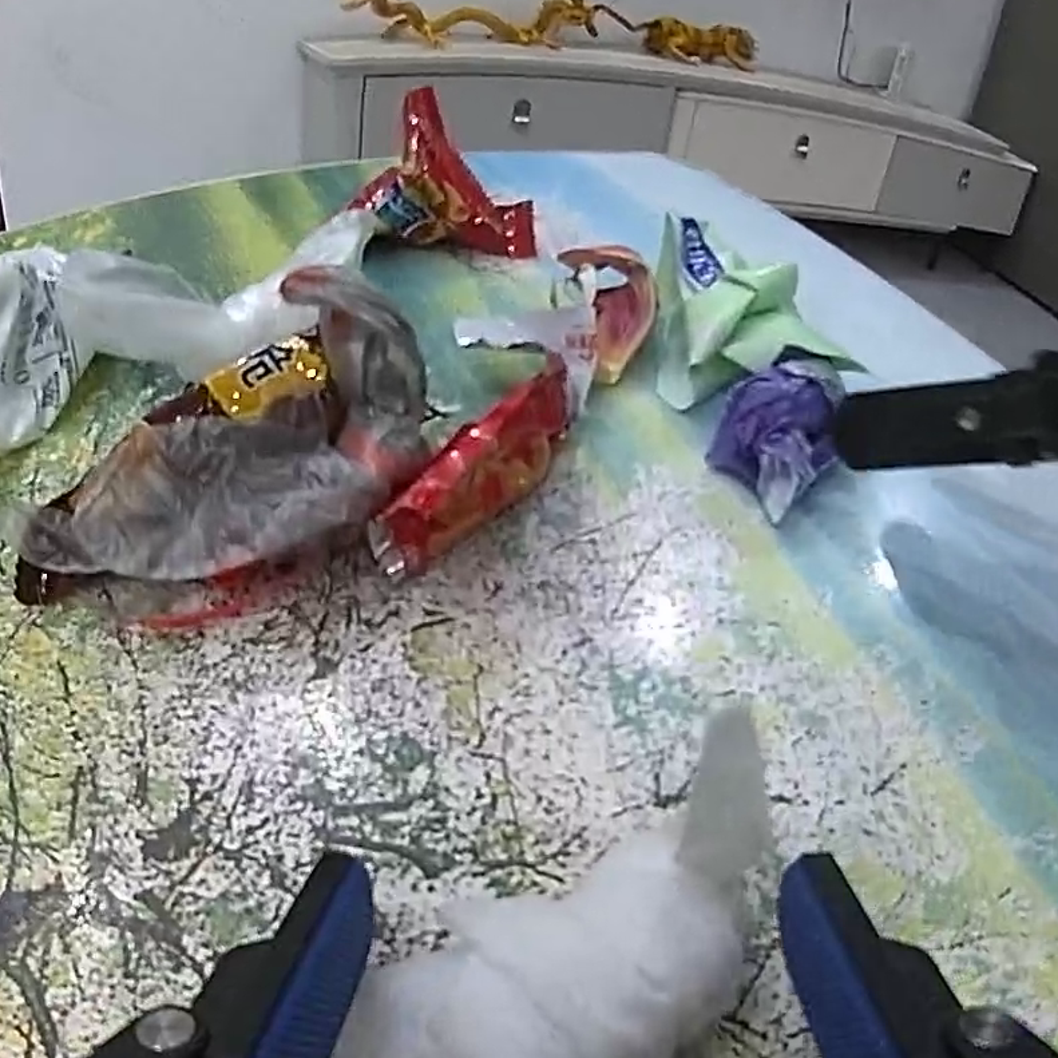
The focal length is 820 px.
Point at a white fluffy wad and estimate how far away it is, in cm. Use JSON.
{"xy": [563, 995], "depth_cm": 10.8}
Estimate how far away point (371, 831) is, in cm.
14.2
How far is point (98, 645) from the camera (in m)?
0.16
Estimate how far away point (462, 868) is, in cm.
14.0
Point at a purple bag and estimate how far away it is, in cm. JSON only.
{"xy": [773, 424], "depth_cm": 21.1}
